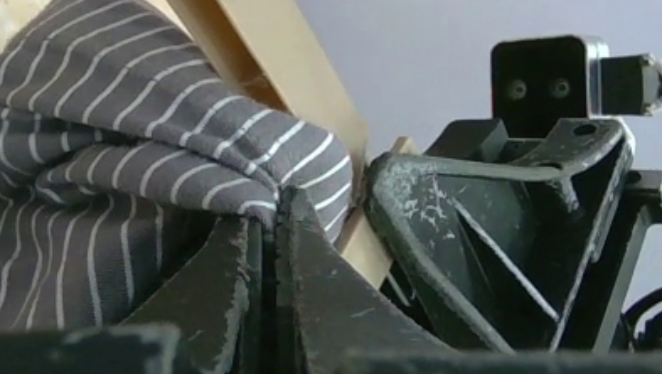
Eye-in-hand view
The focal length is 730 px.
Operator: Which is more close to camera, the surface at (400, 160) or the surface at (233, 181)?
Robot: surface at (233, 181)
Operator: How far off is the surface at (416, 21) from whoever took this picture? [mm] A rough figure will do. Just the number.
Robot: 661
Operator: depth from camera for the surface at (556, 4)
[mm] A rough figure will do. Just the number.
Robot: 641
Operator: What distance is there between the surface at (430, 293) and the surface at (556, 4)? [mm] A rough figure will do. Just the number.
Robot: 519
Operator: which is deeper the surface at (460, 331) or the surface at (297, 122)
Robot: surface at (460, 331)
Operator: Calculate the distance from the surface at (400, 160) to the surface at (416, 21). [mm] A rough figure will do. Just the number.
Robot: 510
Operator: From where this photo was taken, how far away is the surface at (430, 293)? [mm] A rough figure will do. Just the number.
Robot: 189
